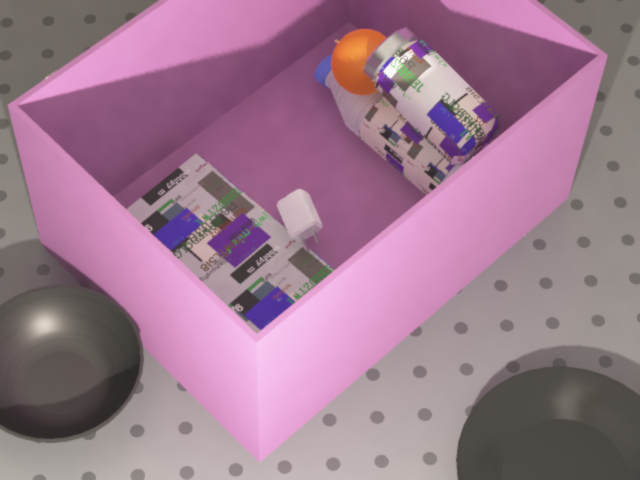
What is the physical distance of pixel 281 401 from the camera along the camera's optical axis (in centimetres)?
133.8

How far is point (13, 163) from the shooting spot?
1557mm

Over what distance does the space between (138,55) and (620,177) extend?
48.4cm

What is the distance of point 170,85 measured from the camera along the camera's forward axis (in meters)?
1.478

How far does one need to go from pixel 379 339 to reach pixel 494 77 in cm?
27.8

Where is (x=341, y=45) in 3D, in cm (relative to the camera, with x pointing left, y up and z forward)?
(-2.0, 17.9, 149.4)

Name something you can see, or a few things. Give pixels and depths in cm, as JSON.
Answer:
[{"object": "jar", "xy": [431, 96], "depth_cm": 141.9}, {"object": "bowl", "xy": [65, 363], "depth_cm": 144.1}]

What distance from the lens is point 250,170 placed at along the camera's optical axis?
5.101 ft

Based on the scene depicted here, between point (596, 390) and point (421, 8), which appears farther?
point (421, 8)

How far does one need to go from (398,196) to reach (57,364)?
358mm

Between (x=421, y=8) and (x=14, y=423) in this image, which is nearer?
(x=14, y=423)

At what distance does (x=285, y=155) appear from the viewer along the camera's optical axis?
156.5 cm

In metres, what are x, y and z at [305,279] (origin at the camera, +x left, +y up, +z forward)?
(0.013, -0.036, 1.467)

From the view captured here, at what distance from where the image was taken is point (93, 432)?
4.494 ft

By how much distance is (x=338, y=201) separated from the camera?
1.538 m

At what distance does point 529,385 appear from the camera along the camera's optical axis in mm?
1423

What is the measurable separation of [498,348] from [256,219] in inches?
9.91

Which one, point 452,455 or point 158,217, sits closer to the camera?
point 452,455
